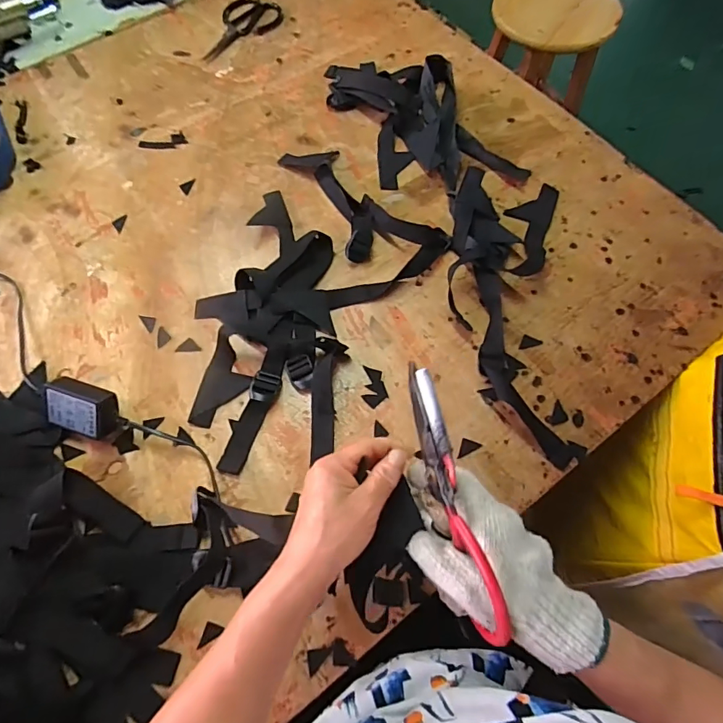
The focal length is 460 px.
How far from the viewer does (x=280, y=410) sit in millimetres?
514

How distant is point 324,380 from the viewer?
50.7cm

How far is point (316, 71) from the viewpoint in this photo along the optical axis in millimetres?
732

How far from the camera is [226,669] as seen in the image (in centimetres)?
28.9

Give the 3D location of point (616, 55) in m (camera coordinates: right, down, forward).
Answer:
(0.913, -1.097, 1.653)

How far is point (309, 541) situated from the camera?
0.309m

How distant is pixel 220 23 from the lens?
0.783 meters

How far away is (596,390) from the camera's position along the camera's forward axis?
52.0 cm

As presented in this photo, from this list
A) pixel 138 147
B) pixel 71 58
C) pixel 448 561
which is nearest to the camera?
pixel 448 561

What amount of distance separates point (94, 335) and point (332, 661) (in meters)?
0.438

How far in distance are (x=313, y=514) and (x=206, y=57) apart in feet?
2.522

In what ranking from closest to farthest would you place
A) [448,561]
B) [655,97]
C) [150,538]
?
[448,561]
[150,538]
[655,97]

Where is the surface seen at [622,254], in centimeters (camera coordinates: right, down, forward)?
(33.1, -13.6, 58.5)

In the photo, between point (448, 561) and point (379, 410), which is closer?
point (448, 561)

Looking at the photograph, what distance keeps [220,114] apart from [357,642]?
72.0cm

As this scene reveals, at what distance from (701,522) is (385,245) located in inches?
17.72

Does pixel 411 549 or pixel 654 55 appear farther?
pixel 654 55

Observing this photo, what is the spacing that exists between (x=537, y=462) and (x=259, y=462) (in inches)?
11.63

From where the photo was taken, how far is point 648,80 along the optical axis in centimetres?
156.9

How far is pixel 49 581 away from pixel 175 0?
0.914m

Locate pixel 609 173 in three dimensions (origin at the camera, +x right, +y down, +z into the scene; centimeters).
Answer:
(34.2, -25.9, 63.7)

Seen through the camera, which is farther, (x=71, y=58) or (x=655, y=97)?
(x=655, y=97)

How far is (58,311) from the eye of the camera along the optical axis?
0.560 metres
